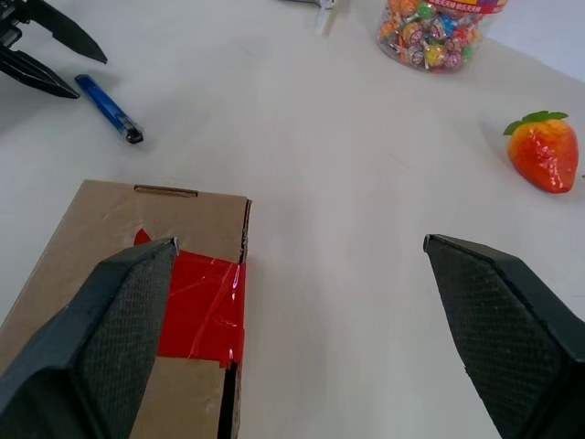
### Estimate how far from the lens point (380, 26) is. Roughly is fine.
The camera is 51 cm from point (380, 26).

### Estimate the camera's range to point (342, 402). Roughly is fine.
The depth is 19 cm.

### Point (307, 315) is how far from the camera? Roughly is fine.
Roughly 23 cm from the viewpoint.

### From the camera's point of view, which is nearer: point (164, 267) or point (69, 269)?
Going with point (164, 267).

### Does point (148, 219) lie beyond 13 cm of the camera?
Yes

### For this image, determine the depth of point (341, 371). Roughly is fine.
Its depth is about 21 cm.

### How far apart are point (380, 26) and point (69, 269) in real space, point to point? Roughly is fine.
Best guess: 52 cm.

